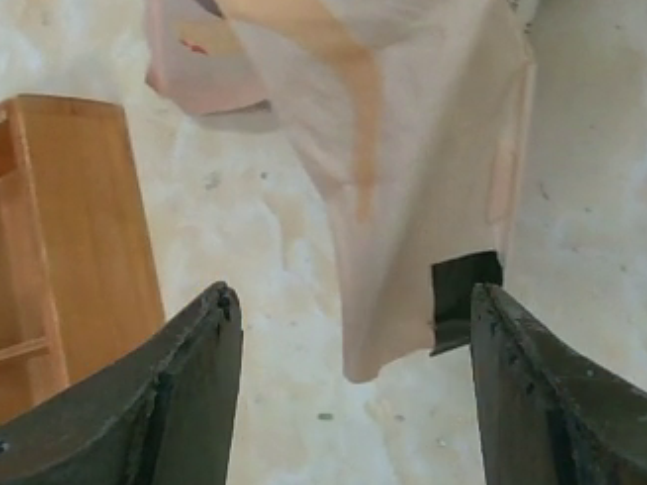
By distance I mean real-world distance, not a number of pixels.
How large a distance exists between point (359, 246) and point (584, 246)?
94 mm

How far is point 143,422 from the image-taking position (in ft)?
0.286

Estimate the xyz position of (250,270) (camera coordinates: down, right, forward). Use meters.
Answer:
(0.010, -0.026, 0.279)

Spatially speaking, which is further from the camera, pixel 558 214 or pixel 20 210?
pixel 20 210

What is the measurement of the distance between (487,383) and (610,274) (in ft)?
0.299

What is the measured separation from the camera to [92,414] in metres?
0.089

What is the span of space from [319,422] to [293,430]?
0.039ft

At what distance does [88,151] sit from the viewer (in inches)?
11.54

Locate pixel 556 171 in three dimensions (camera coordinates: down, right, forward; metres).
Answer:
(-0.020, 0.066, 0.214)

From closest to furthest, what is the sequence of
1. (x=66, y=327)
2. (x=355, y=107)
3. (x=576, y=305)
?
(x=355, y=107), (x=576, y=305), (x=66, y=327)

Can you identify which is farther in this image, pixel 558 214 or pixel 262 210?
pixel 262 210

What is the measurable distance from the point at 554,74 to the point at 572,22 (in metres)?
0.015

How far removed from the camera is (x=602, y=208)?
0.680 ft

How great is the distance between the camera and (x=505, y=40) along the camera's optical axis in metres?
0.119

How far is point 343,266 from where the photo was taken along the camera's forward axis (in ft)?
0.479

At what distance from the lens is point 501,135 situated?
136mm

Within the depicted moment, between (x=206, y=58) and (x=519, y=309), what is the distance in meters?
0.170

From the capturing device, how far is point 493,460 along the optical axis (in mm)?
128

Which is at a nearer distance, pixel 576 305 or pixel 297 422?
pixel 576 305

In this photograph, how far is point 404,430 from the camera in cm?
24.7

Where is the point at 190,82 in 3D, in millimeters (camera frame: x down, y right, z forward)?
(-58, -48, 278)

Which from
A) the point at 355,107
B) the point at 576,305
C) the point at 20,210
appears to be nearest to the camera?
the point at 355,107
